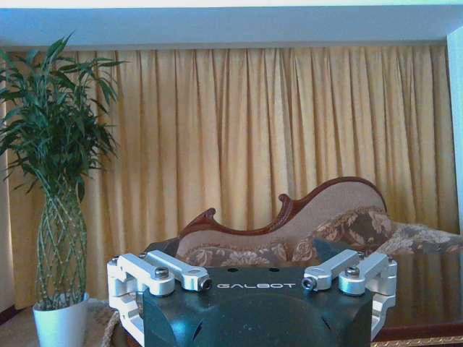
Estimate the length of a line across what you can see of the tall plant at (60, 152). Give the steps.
Actual size ≈ 173.6 cm
Edges: (60, 39), (60, 307)
Size in pixels = 307 - 39 = 268 px
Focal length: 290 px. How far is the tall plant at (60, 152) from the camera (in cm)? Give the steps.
Distance from the camera = focal length × actual size / size in pixels = 290 × 173.6 / 268 = 187.9 cm
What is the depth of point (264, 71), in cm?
273.5
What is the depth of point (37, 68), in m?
1.937
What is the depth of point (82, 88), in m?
2.037
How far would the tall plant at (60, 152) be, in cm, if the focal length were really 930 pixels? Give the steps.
Distance from the camera = focal length × actual size / size in pixels = 930 × 173.6 / 268 = 602.4 cm
